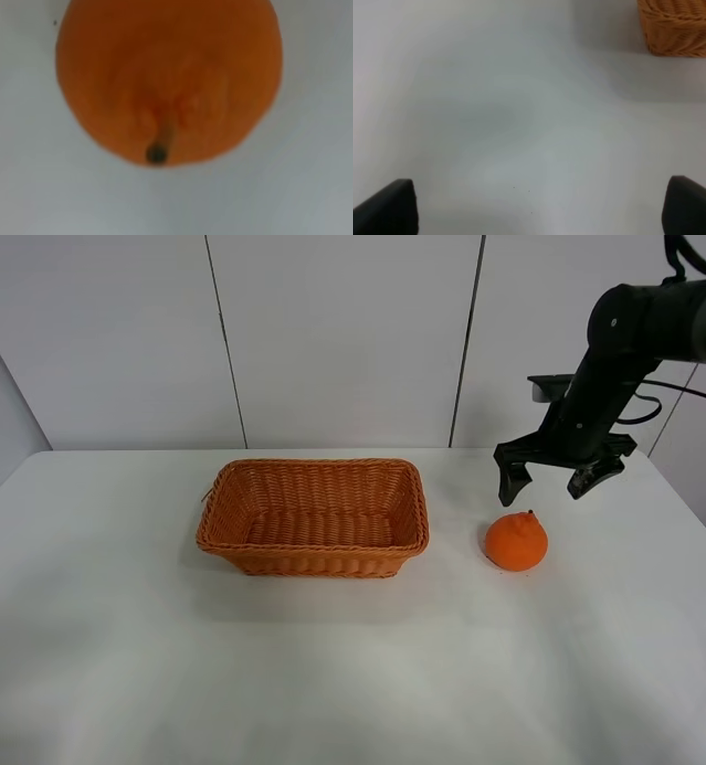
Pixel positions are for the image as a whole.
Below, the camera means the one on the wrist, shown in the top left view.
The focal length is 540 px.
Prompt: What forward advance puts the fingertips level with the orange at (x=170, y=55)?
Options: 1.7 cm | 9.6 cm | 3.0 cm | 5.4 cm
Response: 5.4 cm

